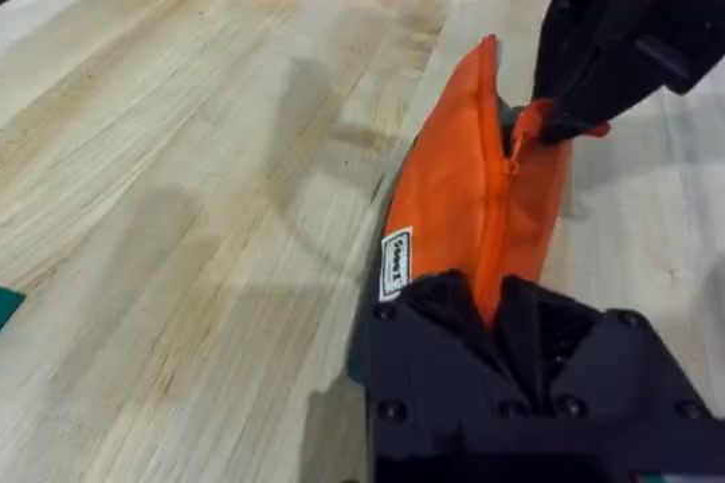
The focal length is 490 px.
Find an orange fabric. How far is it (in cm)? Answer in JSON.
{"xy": [474, 205], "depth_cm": 21.3}
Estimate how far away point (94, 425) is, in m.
0.213
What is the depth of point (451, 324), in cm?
13.5
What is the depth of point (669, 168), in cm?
40.8
